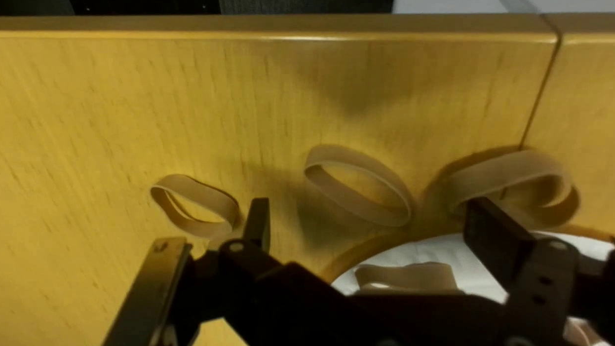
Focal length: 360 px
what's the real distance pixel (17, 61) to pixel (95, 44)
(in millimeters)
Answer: ~53 mm.
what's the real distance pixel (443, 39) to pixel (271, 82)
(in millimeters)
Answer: ~70 mm.
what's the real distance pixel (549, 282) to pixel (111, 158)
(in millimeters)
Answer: ~215 mm.
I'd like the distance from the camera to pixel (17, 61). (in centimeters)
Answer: ~18.3 cm.
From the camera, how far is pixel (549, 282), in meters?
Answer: ~0.092 m.
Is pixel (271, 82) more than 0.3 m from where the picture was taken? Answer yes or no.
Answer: No.
